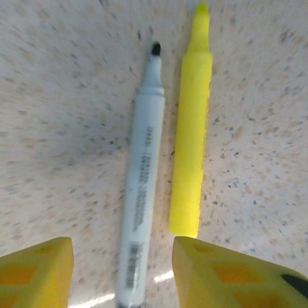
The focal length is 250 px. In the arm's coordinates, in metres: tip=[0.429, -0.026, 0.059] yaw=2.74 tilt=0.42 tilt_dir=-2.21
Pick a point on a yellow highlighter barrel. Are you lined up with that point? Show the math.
Yellow highlighter barrel: pixel (192, 141)
Going straight down, the gripper lands at: (113, 215)
Error right in the picture ≈ 0.037 m
Error up in the picture ≈ 0.041 m
Picture right, in the arm's axes = (cos(yaw), sin(yaw)) = (cos(2.74), sin(2.74)) = (-0.920, 0.391)
Picture up, in the arm's axes = (-sin(yaw), cos(yaw)) = (-0.391, -0.920)
Move = error right × picture right + error up × picture up = 0.037 × (-0.920, 0.391) + 0.041 × (-0.391, -0.920) = (-0.050, -0.023) m
New position = tip + move = (0.429, -0.026) + (-0.050, -0.023) = (0.379, -0.049) m
Length of the move = √((-0.050)² + (-0.023)²) = 0.055 m
Lined up (within 0.02 m)? 0.055 ≥ 0.02, so no
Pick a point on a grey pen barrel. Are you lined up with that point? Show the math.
Grey pen barrel: pixel (140, 199)
Going straight down, the gripper lands at: (113, 215)
Error right in the picture ≈ 0.012 m
Error up in the picture ≈ 0.012 m
Picture right, in the arm's axes = (cos(yaw), sin(yaw)) = (cos(2.74), sin(2.74)) = (-0.920, 0.391)
Picture up, in the arm's axes = (-sin(yaw), cos(yaw)) = (-0.391, -0.920)
Move = error right × picture right + error up × picture up = 0.012 × (-0.920, 0.391) + 0.012 × (-0.391, -0.920) = (-0.016, -0.006) m
New position = tip + move = (0.429, -0.026) + (-0.016, -0.006) = (0.413, -0.032) m
Length of the move = √((-0.016)² + (-0.006)²) = 0.017 m
Lined up (within 0.02 m)? 0.017 < 0.02, so yes
